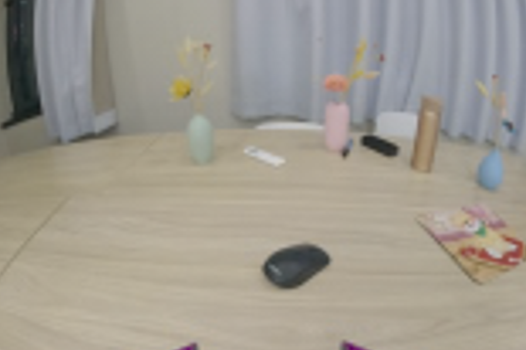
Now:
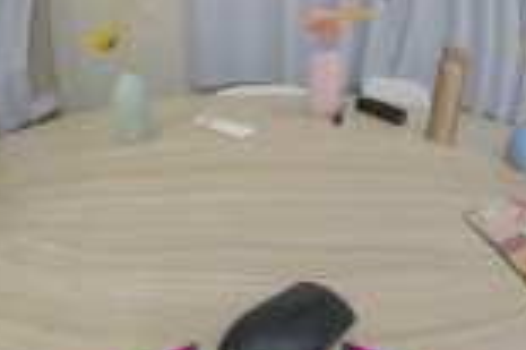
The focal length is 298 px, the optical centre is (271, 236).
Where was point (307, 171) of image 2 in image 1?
[317, 189]
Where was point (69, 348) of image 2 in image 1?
[179, 271]
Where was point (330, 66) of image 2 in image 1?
[340, 114]
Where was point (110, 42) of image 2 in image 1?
[187, 92]
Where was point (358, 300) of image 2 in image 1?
[334, 255]
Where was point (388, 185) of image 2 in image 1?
[368, 199]
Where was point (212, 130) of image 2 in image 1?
[256, 159]
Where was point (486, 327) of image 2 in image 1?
[412, 277]
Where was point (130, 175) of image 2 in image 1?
[204, 185]
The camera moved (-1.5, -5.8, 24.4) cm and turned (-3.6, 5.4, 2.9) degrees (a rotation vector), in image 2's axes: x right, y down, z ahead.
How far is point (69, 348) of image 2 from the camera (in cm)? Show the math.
Match in image 1: (179, 271)
Lens distortion: too large to triangulate
Depth ≈ 19.1 cm
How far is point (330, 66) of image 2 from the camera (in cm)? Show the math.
Match in image 1: (340, 114)
Lens distortion: too large to triangulate
Depth ≈ 50.8 cm
